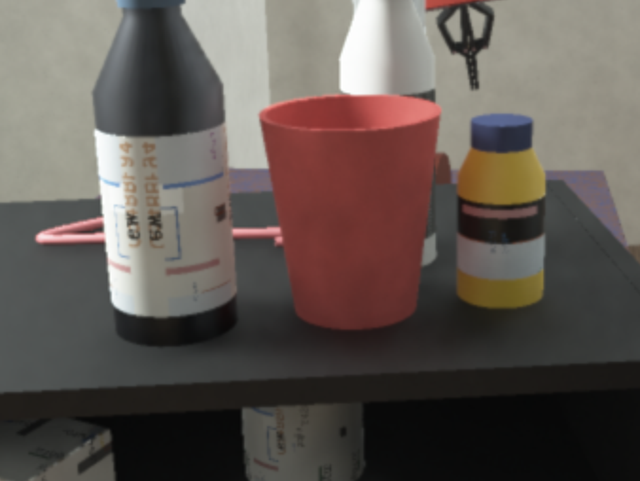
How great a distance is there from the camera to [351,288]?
1.660ft

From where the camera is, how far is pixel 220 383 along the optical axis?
0.468 metres

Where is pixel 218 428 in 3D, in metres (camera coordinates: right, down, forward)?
(-0.067, 0.125, 0.727)

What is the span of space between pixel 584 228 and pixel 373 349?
214mm

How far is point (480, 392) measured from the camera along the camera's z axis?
0.472 meters

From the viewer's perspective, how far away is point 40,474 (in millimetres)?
529

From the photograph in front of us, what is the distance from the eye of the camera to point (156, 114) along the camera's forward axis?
1.545ft

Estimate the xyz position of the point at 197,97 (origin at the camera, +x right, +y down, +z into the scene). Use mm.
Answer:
(-53, -63, 477)

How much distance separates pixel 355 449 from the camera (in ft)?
2.096

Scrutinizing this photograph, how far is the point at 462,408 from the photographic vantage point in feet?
2.426

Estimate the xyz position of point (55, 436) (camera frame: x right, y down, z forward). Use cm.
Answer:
(-13.5, 10.0, 56.3)

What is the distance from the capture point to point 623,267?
0.579 m

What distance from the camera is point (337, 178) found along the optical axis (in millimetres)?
482
